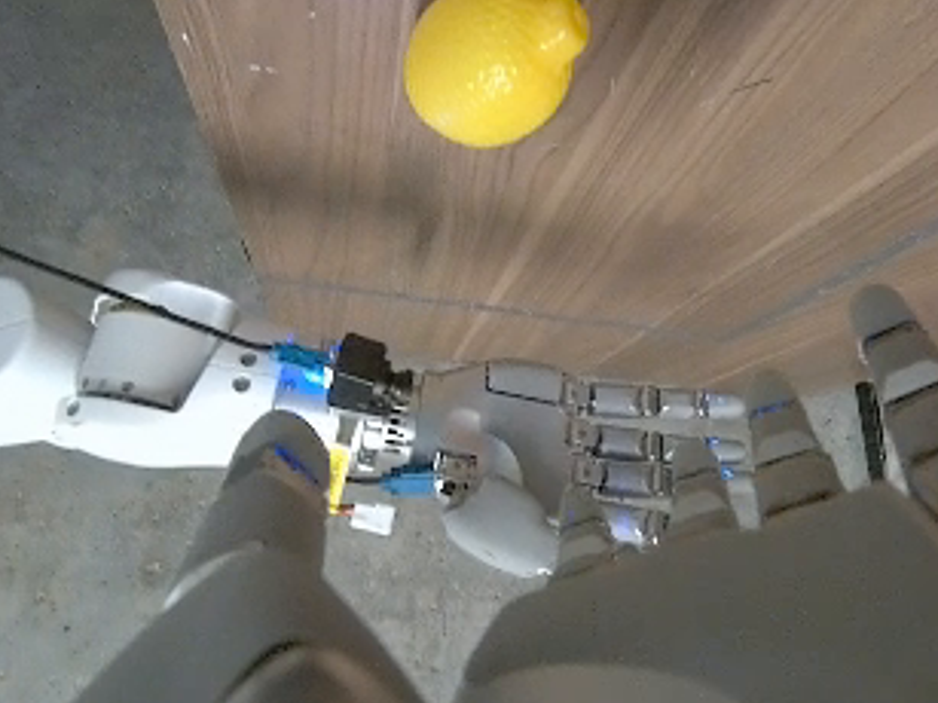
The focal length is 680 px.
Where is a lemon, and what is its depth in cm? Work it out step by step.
Location: (499, 38)
Endpoints: (412, 32), (568, 88)
Apparent size = sqrt((568 - 412)^2 + (88 - 32)^2) = 166 px
Actual size: about 6.7 cm
Distance from the camera = focal length * actual size / apparent size = 680 * 6.7 / 166 = 27.4 cm
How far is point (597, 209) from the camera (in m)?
0.468
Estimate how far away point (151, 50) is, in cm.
93.2
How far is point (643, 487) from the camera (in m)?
0.402
